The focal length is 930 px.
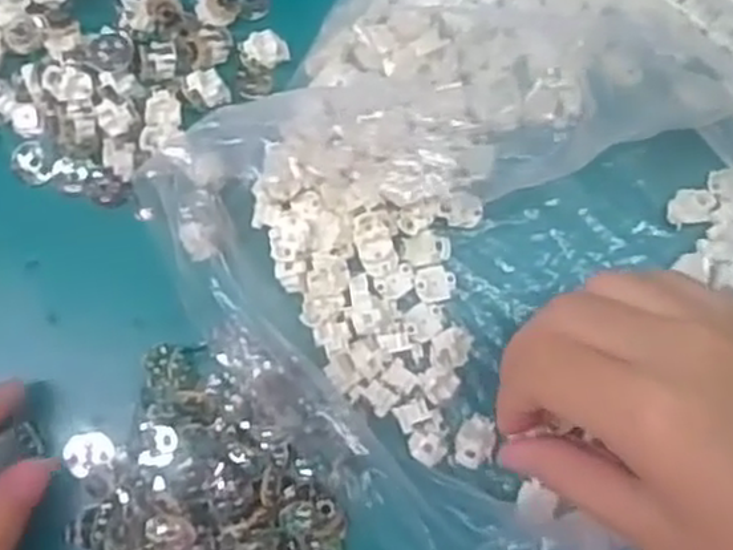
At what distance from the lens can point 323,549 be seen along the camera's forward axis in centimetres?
30.7

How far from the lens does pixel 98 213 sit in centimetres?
33.7

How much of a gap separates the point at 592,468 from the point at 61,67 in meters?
0.23

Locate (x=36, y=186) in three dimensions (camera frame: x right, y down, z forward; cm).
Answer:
(-11.9, -3.3, 33.8)

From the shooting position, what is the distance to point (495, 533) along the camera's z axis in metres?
0.30

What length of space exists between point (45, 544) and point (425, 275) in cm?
15.5

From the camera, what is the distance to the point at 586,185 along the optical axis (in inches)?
13.14

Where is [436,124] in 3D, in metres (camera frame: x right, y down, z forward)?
(0.025, -0.055, 0.329)

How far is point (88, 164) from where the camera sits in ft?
1.09

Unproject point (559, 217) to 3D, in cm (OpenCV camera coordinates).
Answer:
(7.0, -2.2, 33.3)

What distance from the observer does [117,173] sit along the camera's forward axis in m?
0.33

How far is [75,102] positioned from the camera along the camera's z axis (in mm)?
328

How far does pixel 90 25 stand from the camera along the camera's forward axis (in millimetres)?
341

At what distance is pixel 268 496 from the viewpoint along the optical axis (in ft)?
1.00

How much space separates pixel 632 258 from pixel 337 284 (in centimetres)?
10.5

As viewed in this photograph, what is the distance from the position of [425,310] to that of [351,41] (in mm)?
101

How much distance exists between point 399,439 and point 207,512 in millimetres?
67
